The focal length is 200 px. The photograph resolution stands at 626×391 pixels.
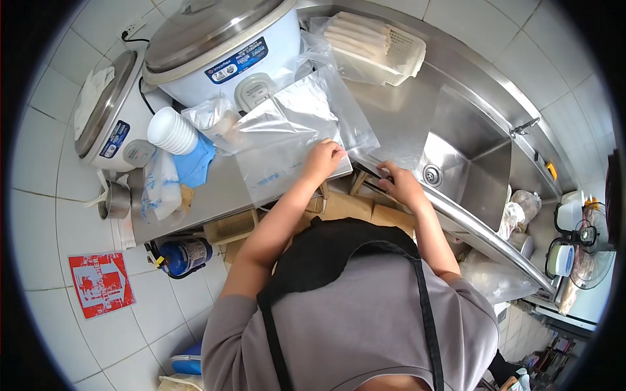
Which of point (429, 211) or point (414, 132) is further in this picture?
point (414, 132)

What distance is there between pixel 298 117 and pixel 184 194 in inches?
15.43

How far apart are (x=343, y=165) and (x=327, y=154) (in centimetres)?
7.8

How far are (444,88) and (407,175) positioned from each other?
0.536 m

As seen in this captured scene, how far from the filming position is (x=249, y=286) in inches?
11.47

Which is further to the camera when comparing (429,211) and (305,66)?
(305,66)

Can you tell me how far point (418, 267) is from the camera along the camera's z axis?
0.227m

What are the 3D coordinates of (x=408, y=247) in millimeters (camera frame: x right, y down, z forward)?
(135, 69, 267)

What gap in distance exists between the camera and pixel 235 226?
44.04 inches

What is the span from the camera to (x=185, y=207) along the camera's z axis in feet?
1.631

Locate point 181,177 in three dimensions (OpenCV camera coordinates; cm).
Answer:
(-41.8, -7.1, 51.3)

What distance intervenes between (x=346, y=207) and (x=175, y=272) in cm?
105.9

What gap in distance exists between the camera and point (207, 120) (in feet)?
1.183

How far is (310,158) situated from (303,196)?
9.0 cm

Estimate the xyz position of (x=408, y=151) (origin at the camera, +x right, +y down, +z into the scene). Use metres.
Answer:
(0.268, -0.143, 0.526)

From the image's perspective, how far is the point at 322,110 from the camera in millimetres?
471

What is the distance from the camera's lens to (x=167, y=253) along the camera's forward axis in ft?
2.139

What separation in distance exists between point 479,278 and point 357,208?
962 millimetres

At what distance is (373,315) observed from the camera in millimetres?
192

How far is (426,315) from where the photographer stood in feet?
0.570
